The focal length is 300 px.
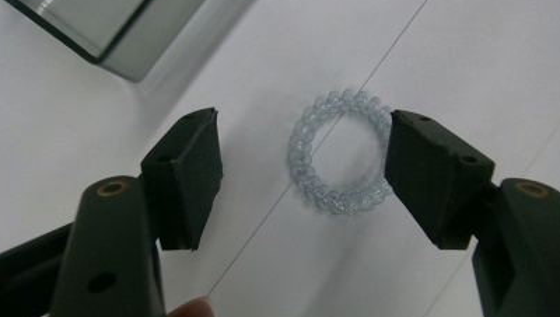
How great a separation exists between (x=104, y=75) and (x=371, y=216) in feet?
0.421

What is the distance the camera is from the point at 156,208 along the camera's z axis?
79mm

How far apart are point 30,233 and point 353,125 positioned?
140 millimetres

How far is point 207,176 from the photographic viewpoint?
0.098 metres

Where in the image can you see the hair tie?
(338, 150)

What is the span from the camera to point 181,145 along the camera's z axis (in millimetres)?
82

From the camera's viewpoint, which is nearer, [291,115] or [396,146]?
[396,146]

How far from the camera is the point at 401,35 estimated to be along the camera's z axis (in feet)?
0.444

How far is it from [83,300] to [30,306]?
0.026 m

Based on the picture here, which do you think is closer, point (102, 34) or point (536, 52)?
point (102, 34)

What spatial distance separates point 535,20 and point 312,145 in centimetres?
12.4

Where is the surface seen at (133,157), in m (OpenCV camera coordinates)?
(-0.060, 0.000, 0.124)

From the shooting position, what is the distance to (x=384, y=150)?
0.451 ft

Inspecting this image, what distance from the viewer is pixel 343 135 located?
0.135 meters

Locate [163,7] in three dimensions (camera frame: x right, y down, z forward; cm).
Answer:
(-3.5, -4.5, 9.1)

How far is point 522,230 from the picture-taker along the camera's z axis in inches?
2.36

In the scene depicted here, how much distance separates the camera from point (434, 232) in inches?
3.32

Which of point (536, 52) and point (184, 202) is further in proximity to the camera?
point (536, 52)
